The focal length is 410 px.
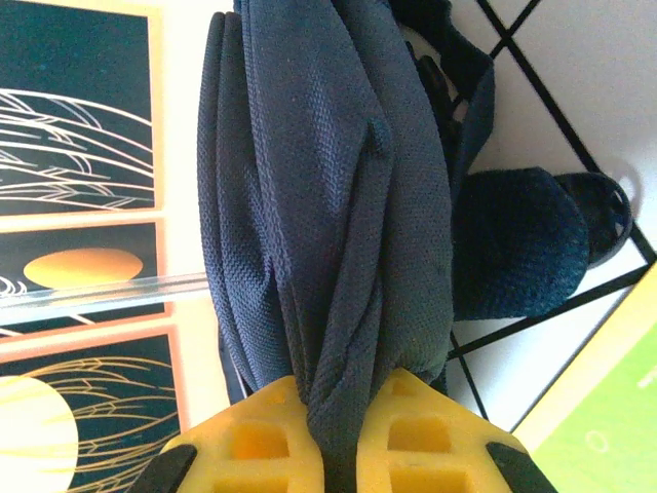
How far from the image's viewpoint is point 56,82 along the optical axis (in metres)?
0.377

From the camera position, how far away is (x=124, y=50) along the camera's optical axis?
0.366 metres

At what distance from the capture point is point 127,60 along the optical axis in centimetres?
37.5

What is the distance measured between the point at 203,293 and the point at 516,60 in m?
0.777

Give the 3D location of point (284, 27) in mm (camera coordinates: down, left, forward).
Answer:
(-45, 9, 81)

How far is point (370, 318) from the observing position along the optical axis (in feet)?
0.235

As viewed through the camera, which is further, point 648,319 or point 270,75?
point 648,319

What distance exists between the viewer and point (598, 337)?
13.7 centimetres

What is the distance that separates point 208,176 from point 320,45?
36mm

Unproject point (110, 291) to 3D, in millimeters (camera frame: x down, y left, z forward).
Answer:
(77, 418, 772)

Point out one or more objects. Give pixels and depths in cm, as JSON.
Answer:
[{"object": "bag", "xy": [308, 205], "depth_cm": 7.4}]

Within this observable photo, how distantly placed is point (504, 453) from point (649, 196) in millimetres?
104

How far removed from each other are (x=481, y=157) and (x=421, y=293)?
120 mm

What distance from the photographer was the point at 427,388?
0.079 m

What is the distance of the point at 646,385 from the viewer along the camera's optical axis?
4.95 inches

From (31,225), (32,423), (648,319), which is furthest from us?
(32,423)

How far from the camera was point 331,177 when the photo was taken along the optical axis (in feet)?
0.244
